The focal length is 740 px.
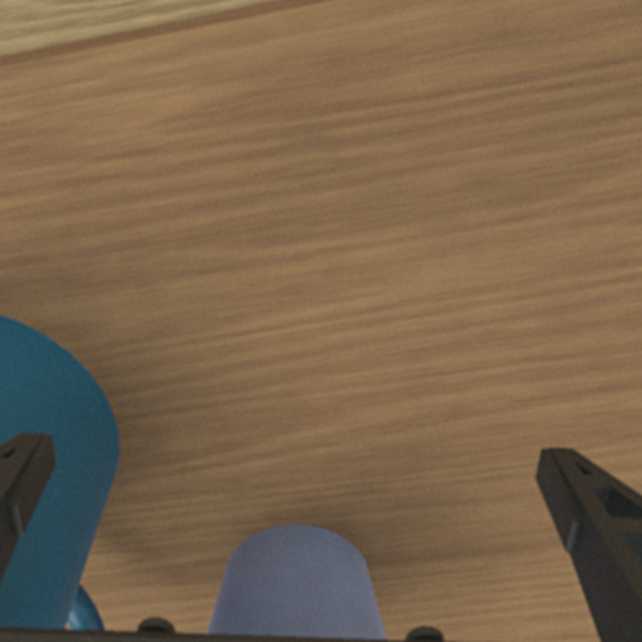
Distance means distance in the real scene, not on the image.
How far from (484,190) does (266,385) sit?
0.08 m

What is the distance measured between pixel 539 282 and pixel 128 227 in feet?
0.37

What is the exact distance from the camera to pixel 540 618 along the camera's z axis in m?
0.27

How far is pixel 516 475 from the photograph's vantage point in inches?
9.43

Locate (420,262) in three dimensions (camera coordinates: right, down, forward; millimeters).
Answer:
(27, -16, 202)

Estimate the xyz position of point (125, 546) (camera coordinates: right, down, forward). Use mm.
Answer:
(-67, 78, 252)

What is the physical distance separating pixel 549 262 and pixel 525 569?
11.7 cm

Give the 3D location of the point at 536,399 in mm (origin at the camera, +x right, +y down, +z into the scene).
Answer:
(64, 23, 225)

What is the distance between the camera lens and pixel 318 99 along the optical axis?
0.18m

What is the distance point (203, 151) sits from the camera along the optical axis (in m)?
0.18

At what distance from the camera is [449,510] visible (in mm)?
246

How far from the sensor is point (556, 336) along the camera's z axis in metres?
0.21

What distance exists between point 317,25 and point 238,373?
10.0 cm

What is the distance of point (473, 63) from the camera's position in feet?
0.58

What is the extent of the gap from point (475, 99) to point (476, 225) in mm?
33

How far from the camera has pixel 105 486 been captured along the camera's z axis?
0.702 feet

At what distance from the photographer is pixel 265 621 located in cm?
21.0
